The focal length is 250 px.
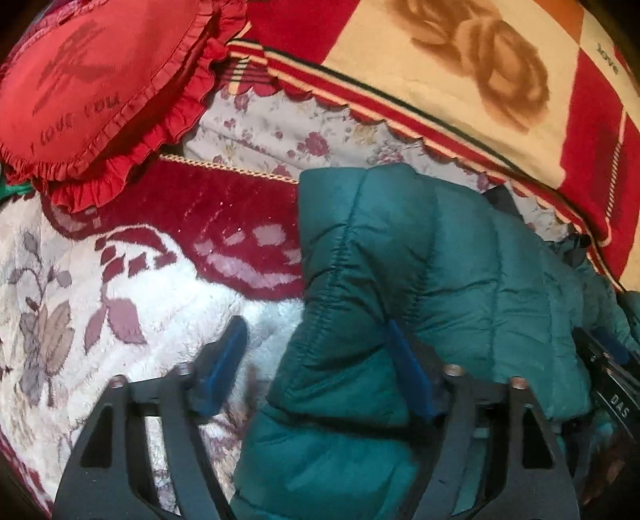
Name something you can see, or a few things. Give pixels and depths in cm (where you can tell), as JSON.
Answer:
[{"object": "red frilled heart cushion", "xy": [92, 84]}, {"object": "folded sleeve", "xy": [384, 256], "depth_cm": 11.9}]

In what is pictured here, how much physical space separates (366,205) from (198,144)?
0.735 ft

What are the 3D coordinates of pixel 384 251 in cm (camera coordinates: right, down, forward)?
(3.4, -0.6, 12.1)

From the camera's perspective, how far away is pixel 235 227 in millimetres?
204

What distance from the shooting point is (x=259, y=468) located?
75mm

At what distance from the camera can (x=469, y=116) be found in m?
0.169

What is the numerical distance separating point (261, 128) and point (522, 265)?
0.848ft

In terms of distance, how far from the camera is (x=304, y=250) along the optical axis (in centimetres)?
14.6

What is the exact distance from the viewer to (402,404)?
0.293 ft

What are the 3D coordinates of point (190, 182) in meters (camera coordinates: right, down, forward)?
(-0.135, -0.085, 0.230)

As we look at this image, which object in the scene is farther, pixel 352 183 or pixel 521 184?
pixel 521 184

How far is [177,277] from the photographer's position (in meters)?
0.167

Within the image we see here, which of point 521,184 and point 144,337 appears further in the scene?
point 521,184

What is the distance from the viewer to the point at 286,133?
0.726 feet

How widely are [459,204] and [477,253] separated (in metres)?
0.046

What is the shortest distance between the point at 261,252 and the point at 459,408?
6.48 inches

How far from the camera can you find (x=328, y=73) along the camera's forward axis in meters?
0.181

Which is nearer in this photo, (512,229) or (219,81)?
(512,229)
